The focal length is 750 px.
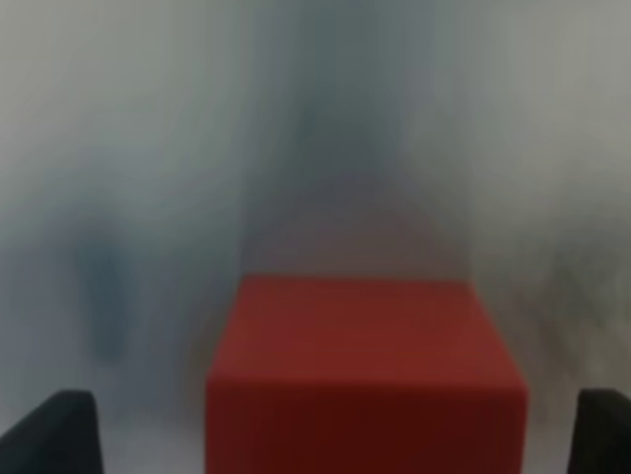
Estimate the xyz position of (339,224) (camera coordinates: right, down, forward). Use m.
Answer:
(0.005, -0.002, 0.150)

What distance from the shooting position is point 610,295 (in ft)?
0.501

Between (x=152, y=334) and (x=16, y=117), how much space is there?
0.051m

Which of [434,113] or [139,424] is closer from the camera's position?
[434,113]

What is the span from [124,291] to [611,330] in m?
0.100

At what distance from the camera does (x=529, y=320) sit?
6.06 inches

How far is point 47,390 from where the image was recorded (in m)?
0.164

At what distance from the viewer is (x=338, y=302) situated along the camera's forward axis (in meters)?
0.140

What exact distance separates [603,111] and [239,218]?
0.238ft

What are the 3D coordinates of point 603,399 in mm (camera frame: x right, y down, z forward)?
(44, 25, 116)

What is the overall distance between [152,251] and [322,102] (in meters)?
0.046

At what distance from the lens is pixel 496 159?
0.479 feet

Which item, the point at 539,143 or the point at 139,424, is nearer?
the point at 539,143

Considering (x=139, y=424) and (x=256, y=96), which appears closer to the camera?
(x=256, y=96)

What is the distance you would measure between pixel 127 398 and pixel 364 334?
0.065 m

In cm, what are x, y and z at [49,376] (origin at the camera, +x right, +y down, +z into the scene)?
(-5.7, 3.0, 16.4)

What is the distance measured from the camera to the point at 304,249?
152 mm

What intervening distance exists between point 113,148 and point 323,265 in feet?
0.156

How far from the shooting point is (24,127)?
5.86 inches

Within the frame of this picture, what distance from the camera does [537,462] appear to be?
0.162 metres

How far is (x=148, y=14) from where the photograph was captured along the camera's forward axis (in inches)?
5.56
